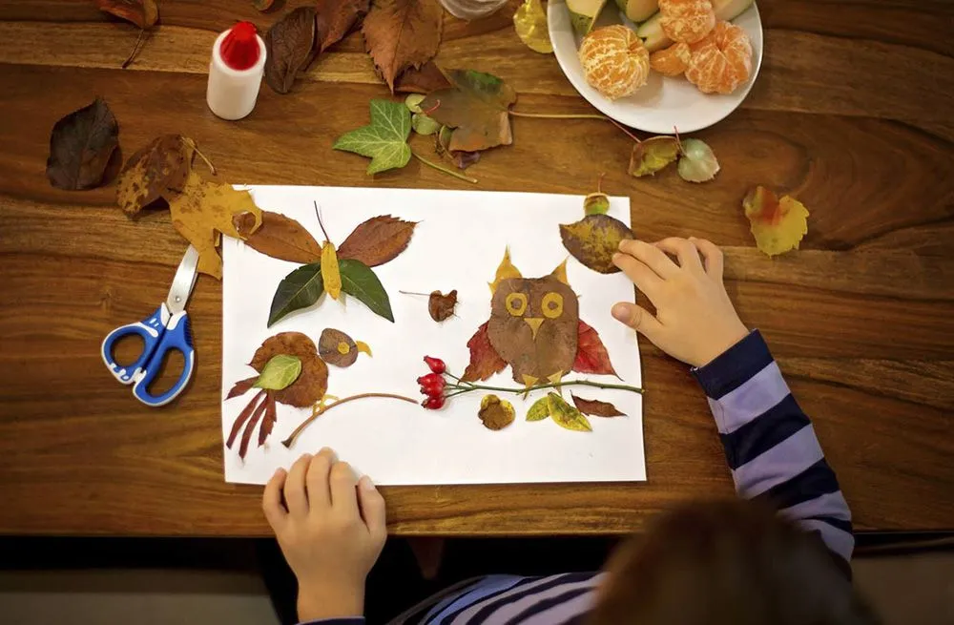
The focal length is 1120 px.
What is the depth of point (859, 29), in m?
0.905
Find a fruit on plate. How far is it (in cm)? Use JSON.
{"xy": [614, 61], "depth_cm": 81.7}
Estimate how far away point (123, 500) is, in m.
0.754
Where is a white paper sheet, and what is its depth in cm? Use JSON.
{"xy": [414, 335], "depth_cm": 80.1}
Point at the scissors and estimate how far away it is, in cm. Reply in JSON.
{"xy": [159, 339], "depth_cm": 77.3}
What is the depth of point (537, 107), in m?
0.855
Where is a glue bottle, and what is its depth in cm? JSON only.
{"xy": [236, 72], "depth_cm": 76.9}
